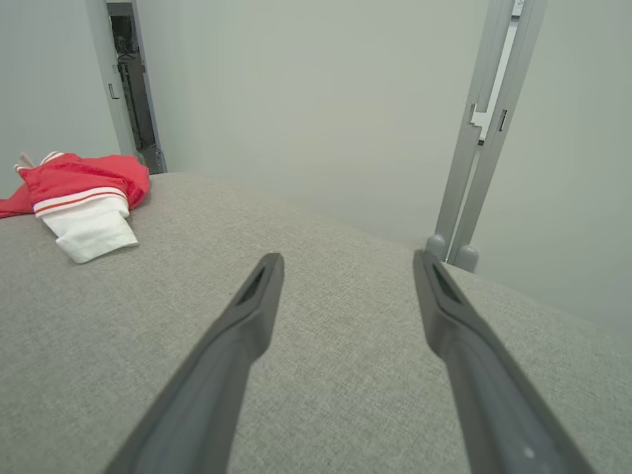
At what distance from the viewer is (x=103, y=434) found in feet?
0.624

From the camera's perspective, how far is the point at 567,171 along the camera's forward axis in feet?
1.643

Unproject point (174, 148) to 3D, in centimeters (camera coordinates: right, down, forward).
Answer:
(-48.5, -30.4, 114.6)

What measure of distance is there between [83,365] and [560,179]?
0.657 metres

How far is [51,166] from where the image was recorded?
0.410 m

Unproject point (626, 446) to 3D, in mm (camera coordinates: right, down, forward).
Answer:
(192, 130, 183)

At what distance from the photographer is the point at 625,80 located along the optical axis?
420mm

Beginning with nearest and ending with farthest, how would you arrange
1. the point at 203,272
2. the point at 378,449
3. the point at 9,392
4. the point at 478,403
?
1. the point at 478,403
2. the point at 378,449
3. the point at 9,392
4. the point at 203,272

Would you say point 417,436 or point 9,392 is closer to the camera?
point 417,436

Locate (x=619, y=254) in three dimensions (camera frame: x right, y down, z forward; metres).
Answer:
(0.497, 0.029, 0.497)

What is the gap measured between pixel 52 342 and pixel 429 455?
0.272m

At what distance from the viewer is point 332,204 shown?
817 mm

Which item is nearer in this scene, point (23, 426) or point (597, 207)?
point (23, 426)

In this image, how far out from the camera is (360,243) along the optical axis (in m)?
0.394

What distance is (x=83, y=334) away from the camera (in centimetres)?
25.6

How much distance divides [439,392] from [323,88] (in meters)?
0.664

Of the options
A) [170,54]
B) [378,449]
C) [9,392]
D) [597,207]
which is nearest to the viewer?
[378,449]

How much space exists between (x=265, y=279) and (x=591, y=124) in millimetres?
596

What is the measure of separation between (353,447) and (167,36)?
44.26 inches

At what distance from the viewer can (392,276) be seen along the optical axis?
33.2cm

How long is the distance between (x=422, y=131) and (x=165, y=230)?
48.5 centimetres

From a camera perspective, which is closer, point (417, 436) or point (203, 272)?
point (417, 436)

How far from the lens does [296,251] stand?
0.365 m
